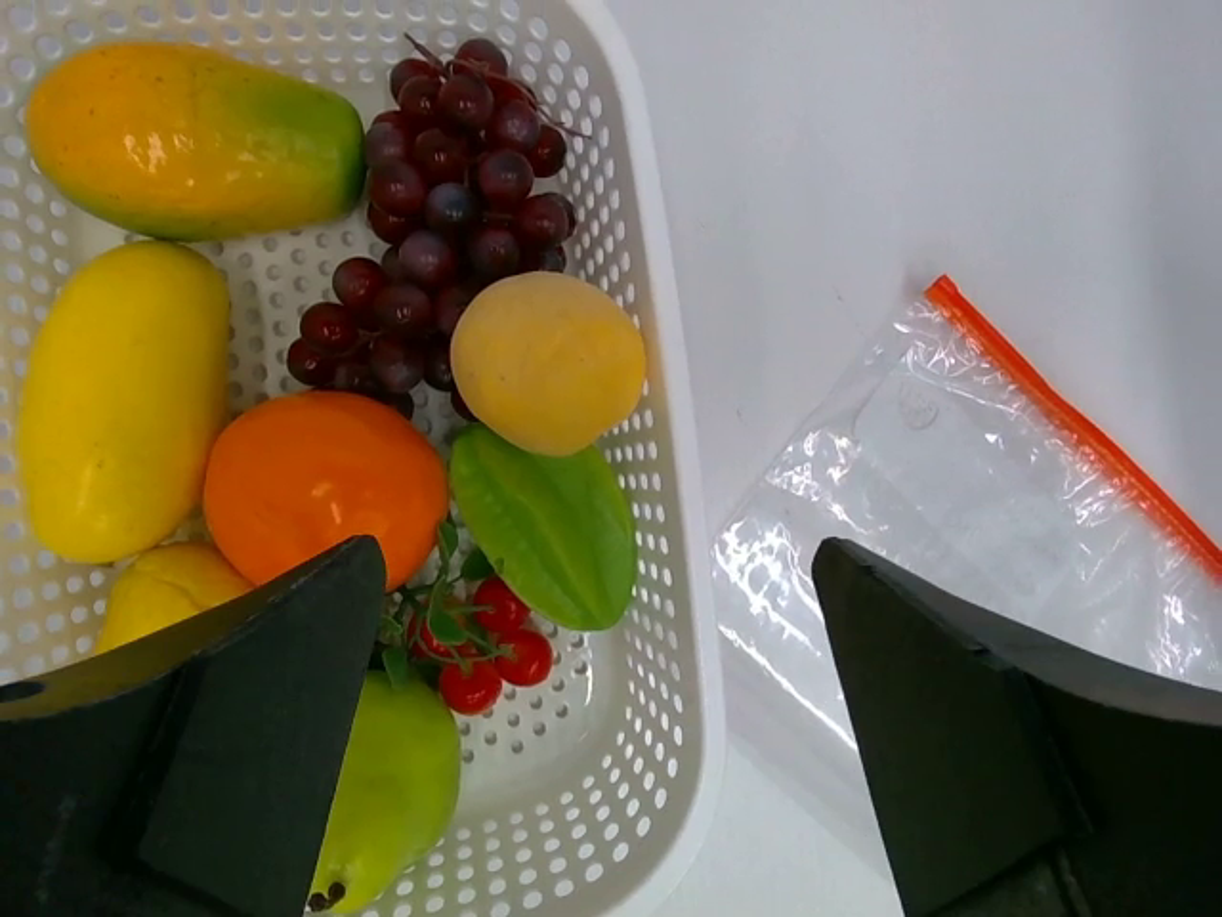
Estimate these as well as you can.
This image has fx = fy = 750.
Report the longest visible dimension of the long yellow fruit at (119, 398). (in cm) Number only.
11.1

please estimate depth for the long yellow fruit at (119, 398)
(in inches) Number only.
9.7

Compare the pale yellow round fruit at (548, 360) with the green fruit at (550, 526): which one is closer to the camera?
pale yellow round fruit

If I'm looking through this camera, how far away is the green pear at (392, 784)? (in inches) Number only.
9.8

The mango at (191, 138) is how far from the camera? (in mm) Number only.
252

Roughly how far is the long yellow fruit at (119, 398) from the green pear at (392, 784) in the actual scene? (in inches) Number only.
6.2

